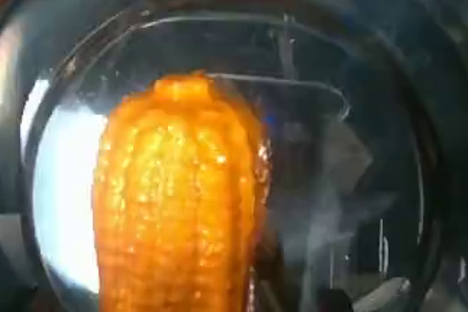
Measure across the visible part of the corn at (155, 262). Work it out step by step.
Actual size ≈ 3.8 cm
Endpoints: (99, 262), (251, 262)
Size in the image = 251 - 99 = 152 px
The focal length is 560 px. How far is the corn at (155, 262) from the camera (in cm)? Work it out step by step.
Depth = focal length × actual size / size in the image = 560 × 3.8 / 152 = 14.0 cm
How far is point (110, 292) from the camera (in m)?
0.141
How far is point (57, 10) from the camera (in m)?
0.183
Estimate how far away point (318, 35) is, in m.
0.180
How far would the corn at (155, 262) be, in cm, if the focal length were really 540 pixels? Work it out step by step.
Depth = focal length × actual size / size in the image = 540 × 3.8 / 152 = 13.5 cm
